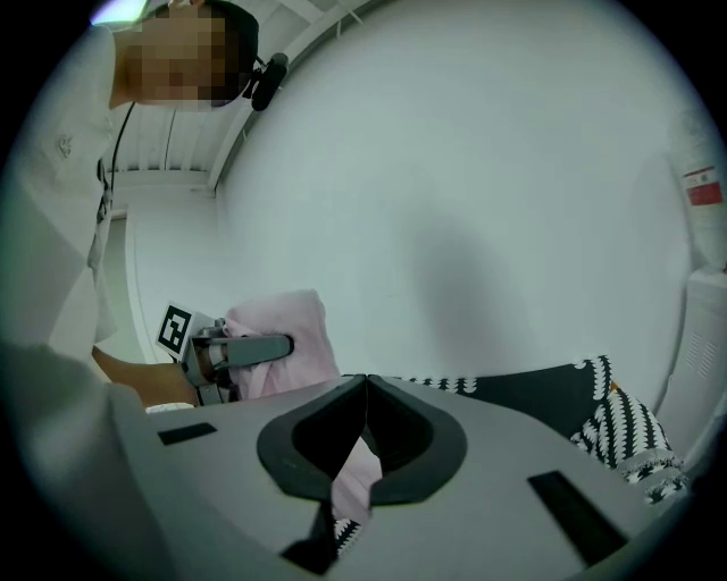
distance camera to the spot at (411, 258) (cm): 59.3
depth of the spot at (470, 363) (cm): 53.0
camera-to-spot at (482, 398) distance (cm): 46.1
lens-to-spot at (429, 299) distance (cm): 58.2
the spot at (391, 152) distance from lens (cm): 55.1
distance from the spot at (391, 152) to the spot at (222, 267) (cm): 179.0
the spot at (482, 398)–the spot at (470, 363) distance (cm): 13.0
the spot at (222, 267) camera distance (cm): 141.8
